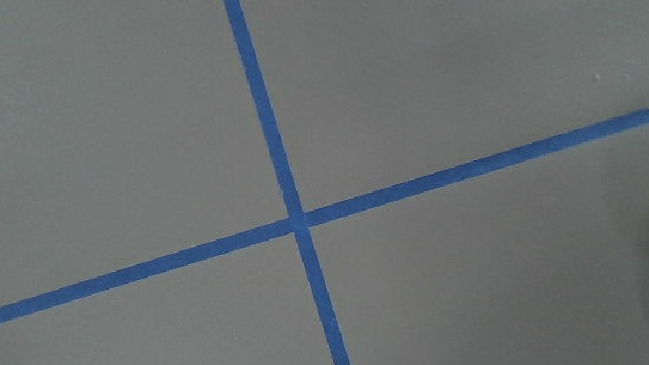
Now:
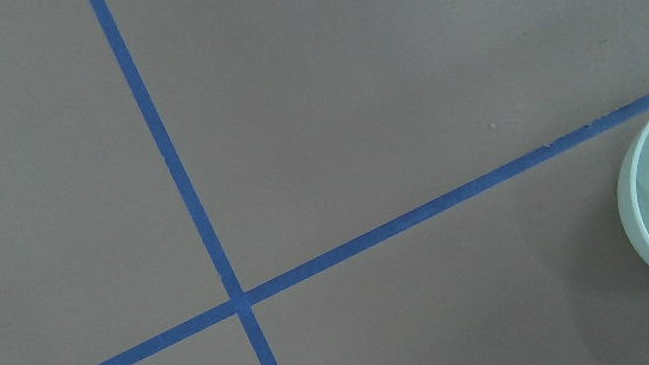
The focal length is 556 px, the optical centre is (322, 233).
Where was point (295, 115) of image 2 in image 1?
[387, 32]
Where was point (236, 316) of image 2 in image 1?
[292, 235]
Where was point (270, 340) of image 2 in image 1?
[324, 265]
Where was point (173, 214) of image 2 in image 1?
[243, 119]
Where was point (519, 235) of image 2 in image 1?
[601, 199]
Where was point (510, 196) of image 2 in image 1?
[601, 157]
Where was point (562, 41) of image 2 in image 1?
out of view
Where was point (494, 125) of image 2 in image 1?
[599, 76]
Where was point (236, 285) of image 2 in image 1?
[296, 203]
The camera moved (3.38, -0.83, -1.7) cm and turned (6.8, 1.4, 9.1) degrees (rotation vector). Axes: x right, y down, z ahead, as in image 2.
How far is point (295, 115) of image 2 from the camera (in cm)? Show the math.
Match in image 1: (387, 32)
Lens distortion: small
Corrected for the turn = (387, 32) rotated by (-6.8, -1.4, -9.1) degrees = (345, 98)
Parallax in x = 345 - 295 = 50 px
Pixels from centre = 345 - 322 = 23 px
Depth = (focal length * move right - pixels from centre * move ahead) / parallax = (556 * 3.38 - 23 * (-1.7)) / 50 = (1879.28 - (-39.1)) / 50 = 1918.38 / 50 = 38.4 cm
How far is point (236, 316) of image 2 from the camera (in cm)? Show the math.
Match in image 1: (292, 235)
Lens distortion: small
Corrected for the turn = (292, 235) rotated by (-6.8, -1.4, -9.1) degrees = (284, 307)
Parallax in x = 284 - 236 = 48 px
Pixels from centre = 284 - 322 = -38 px
Depth = (focal length * move right - pixels from centre * move ahead) / parallax = (556 * 3.38 - (-38) * (-1.7)) / 48 = (1879.28 - 64.6) / 48 = 1814.68 / 48 = 37.8 cm
